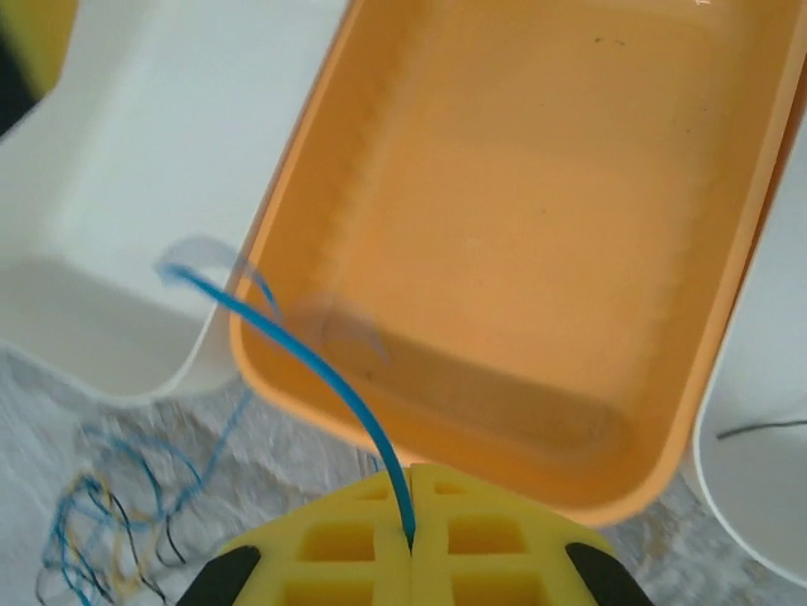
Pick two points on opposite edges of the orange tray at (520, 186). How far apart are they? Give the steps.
Physical span ≈ 24.9 cm
Edge pixels: (298, 129), (739, 276)
Apparent span = √((739 - 298)² + (276 - 129)²) = 465 px
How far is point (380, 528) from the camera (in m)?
0.070
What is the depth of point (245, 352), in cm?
28.2
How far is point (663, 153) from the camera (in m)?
0.307
